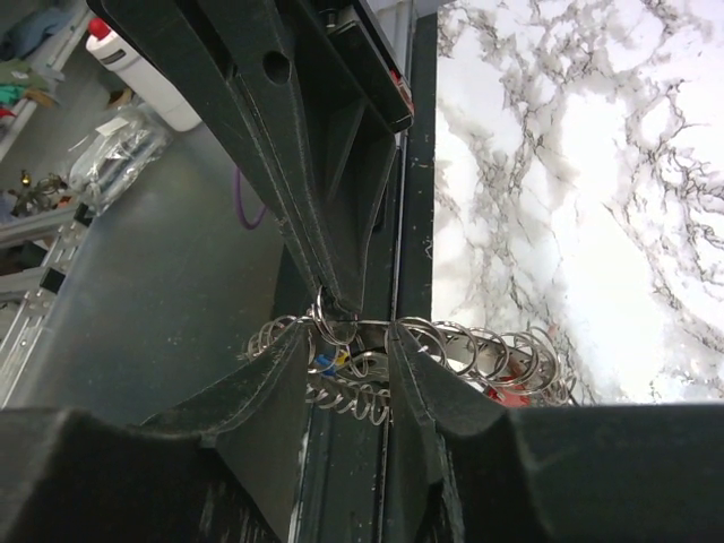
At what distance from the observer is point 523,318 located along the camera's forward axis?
13.22 inches

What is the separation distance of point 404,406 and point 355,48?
0.130 meters

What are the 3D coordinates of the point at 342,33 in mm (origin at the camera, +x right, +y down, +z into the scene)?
(-8, -83, 153)

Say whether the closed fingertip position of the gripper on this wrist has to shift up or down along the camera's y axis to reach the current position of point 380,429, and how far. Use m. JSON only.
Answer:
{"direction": "down", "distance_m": 0.100}

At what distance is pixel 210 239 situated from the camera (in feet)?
1.761

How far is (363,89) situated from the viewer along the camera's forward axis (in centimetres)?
16.9

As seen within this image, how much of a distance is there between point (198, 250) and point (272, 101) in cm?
43.7

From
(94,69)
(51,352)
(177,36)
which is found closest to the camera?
(177,36)

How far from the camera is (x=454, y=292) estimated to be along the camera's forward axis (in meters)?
0.370

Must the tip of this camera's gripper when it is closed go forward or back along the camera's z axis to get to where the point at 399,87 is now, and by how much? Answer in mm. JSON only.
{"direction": "forward", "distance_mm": 25}

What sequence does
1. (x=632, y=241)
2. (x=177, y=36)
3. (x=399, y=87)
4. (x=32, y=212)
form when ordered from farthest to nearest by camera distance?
1. (x=32, y=212)
2. (x=632, y=241)
3. (x=399, y=87)
4. (x=177, y=36)

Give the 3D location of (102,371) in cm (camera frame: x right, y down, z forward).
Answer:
(-30.1, 11.2, 50.4)

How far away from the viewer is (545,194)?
1.247 feet

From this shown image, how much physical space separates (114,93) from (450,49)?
8.991 feet

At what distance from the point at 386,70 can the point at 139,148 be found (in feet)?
2.056

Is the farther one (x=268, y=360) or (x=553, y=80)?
(x=553, y=80)

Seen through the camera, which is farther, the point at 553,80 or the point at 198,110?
the point at 553,80

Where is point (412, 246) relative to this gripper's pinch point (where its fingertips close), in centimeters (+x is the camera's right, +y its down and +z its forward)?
(5.0, -4.6, 26.6)

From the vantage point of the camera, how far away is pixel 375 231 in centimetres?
43.8

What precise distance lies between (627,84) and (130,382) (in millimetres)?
576

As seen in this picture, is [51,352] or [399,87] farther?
[51,352]

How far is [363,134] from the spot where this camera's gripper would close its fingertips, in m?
0.081

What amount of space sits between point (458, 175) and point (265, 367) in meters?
0.366

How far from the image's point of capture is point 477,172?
1.385 ft

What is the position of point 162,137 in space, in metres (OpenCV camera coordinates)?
(-0.315, -0.212, 0.685)

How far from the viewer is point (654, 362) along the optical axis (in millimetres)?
286

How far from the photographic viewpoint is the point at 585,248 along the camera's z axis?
34.2 cm
